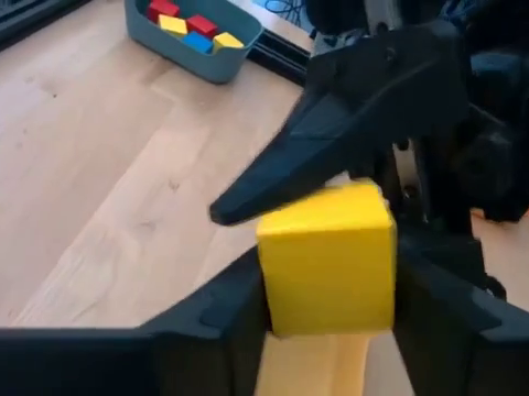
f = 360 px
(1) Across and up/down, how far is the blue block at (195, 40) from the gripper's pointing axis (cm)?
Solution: Move the gripper 12.9 centimetres left and 9.3 centimetres up.
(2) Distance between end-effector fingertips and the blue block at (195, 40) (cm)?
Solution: My estimate: 40.5 centimetres.
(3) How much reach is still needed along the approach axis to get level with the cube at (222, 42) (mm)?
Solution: Around 382 millimetres to go.
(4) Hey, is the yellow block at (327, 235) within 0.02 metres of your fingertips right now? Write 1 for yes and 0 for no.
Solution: 0
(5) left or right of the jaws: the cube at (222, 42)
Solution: Left, I think.
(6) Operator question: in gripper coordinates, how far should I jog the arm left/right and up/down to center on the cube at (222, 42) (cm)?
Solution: The sideways and vertical offset from the gripper's axis to the cube at (222, 42) is 9.9 centimetres left and 9.1 centimetres up.
